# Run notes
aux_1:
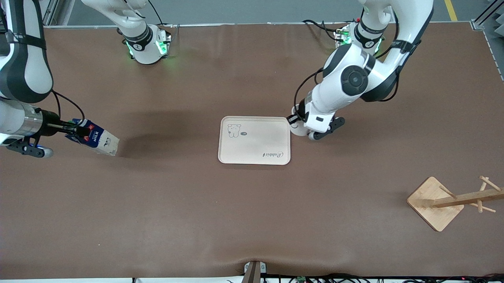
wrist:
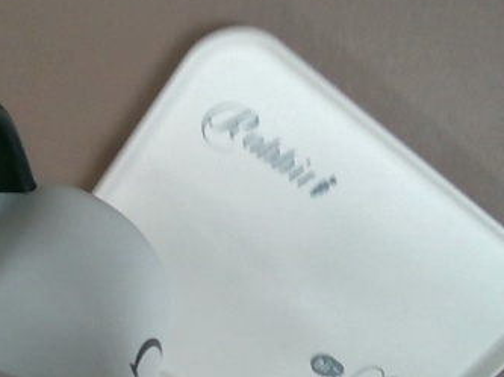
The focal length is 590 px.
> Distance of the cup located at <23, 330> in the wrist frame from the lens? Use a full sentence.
The estimated depth of the cup located at <23, 330> in the wrist frame from the camera is 131 mm.
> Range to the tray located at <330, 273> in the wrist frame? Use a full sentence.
Seen from the camera, the tray located at <330, 273> in the wrist frame lies at a depth of 377 mm.
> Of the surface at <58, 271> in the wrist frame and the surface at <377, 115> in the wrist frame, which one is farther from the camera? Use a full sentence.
Between the surface at <377, 115> in the wrist frame and the surface at <58, 271> in the wrist frame, the greater distance from the camera belongs to the surface at <377, 115> in the wrist frame.
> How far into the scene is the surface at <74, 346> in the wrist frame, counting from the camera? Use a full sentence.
Looking through the camera, the surface at <74, 346> in the wrist frame is about 139 mm away.
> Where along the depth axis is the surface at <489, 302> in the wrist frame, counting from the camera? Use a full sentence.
The camera is separated from the surface at <489, 302> in the wrist frame by 412 mm.
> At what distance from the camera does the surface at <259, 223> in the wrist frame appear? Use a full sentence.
Along the camera's viewing axis, the surface at <259, 223> in the wrist frame is 354 mm out.
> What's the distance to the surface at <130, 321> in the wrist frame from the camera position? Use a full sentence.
The photo places the surface at <130, 321> in the wrist frame at a depth of 164 mm.
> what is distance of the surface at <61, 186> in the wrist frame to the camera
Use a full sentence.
The camera depth at the surface at <61, 186> in the wrist frame is 174 mm.
